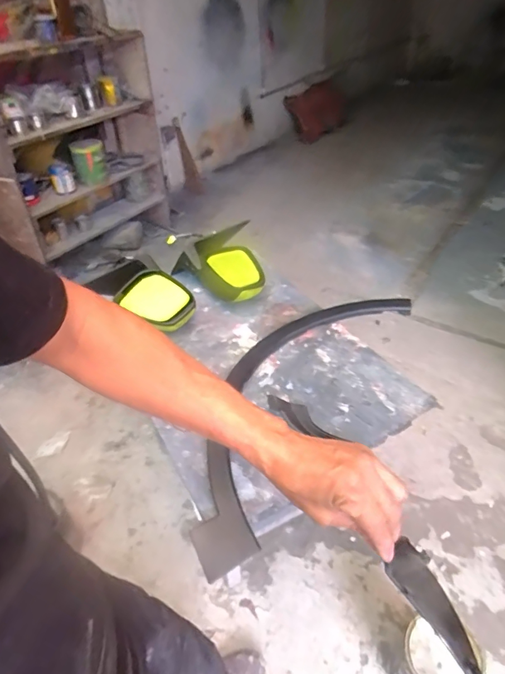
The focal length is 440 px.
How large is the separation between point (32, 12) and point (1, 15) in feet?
0.449

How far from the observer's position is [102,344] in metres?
0.407

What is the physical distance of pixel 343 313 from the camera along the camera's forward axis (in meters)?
1.142

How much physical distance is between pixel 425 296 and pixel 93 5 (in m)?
2.126

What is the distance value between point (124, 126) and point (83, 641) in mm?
2540

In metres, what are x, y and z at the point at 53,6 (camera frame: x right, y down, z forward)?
(-0.818, -1.356, 1.805)

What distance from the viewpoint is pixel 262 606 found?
1178 mm

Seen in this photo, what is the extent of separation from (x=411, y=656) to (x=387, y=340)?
1188 millimetres

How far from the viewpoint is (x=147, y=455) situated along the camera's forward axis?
154.6 cm

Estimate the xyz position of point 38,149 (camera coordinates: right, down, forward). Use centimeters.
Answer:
(-101.4, -89.0, 208.6)

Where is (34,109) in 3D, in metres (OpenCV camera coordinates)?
(-0.931, -0.972, 1.881)

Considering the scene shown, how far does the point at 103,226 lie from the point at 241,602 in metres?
2.021

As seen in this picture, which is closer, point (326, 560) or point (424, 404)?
point (424, 404)

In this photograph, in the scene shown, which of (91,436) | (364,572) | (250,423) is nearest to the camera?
(250,423)

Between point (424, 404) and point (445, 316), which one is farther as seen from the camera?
point (445, 316)

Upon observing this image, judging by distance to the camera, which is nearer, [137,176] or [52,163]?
[52,163]

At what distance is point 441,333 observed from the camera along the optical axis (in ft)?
6.262

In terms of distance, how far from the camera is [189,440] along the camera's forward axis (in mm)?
878

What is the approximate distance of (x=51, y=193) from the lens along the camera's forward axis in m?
2.102

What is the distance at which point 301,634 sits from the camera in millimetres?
1135

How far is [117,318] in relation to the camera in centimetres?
41.3

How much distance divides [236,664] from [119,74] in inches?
97.98

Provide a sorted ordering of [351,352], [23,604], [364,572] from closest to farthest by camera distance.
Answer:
[23,604]
[351,352]
[364,572]
